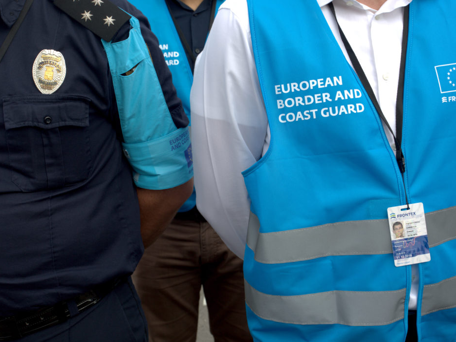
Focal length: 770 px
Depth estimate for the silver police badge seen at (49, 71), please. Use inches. 48.3 inches
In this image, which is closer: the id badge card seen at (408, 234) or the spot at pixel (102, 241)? the id badge card seen at (408, 234)
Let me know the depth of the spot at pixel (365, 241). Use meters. 1.089 meters
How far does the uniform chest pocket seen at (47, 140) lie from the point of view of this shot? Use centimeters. 123.6 centimeters
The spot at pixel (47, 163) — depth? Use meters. 1.233 meters
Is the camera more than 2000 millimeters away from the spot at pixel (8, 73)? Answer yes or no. no
